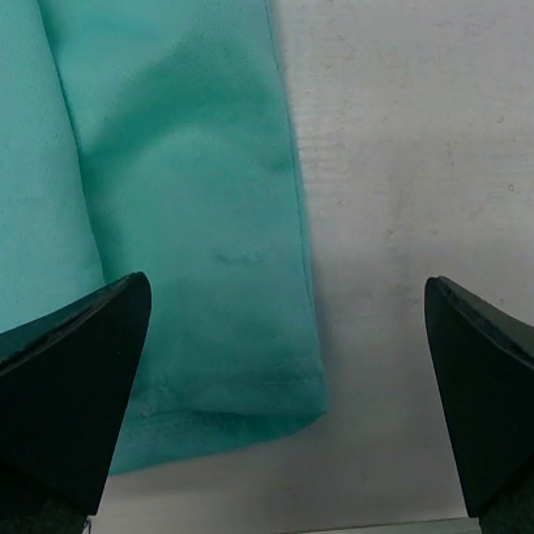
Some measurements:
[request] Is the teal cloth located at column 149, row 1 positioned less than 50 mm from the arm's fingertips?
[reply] No.
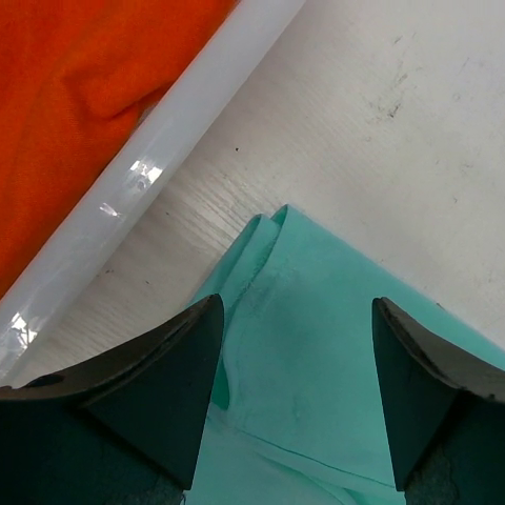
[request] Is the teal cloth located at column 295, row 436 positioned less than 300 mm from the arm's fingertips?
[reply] Yes.
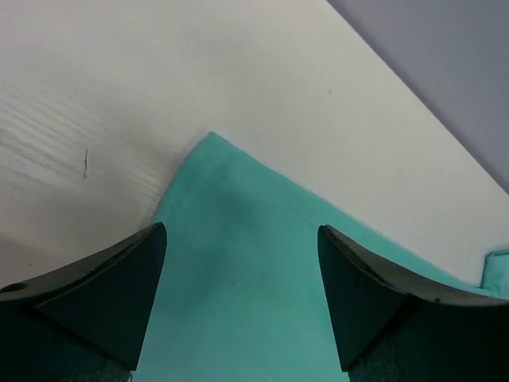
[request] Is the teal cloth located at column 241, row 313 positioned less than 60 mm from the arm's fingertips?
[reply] No.
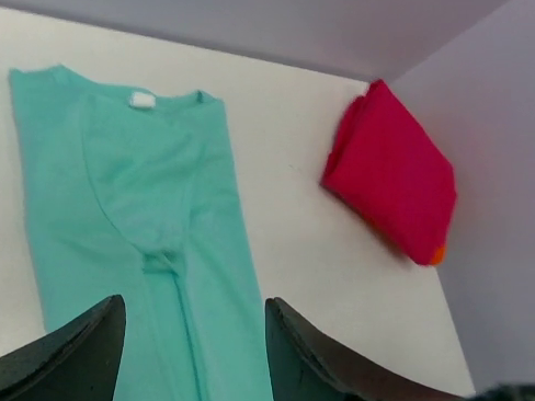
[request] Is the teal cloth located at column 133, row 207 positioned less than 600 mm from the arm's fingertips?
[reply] Yes.
